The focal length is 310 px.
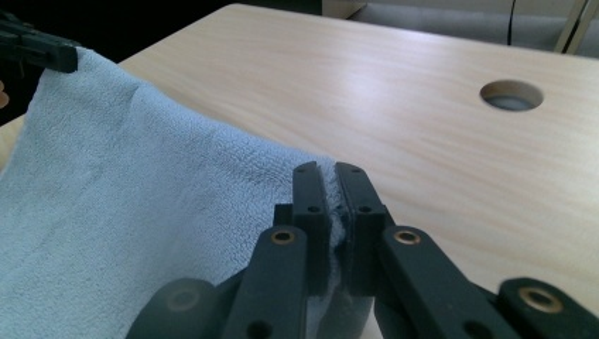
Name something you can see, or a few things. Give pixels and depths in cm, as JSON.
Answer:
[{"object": "towel", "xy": [143, 212], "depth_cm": 21.4}]

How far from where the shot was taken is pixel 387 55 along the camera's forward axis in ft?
1.211

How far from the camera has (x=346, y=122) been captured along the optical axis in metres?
0.301

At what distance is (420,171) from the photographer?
0.796ft

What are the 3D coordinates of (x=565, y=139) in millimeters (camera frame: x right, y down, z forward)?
(207, -23, 236)

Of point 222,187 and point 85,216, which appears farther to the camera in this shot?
point 85,216

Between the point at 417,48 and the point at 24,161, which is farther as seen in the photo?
the point at 417,48

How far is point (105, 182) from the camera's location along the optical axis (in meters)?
0.242

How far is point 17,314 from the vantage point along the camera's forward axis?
0.204m

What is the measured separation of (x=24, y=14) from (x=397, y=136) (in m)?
0.954

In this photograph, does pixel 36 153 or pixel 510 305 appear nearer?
pixel 510 305

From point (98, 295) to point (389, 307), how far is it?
201 mm

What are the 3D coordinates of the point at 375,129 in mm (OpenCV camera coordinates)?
(71, -37, 286)

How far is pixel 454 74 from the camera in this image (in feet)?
1.046

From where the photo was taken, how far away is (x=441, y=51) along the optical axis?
0.353 m

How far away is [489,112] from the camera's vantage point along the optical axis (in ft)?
0.892

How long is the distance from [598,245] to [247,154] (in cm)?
21.1

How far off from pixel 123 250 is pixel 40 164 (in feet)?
0.448
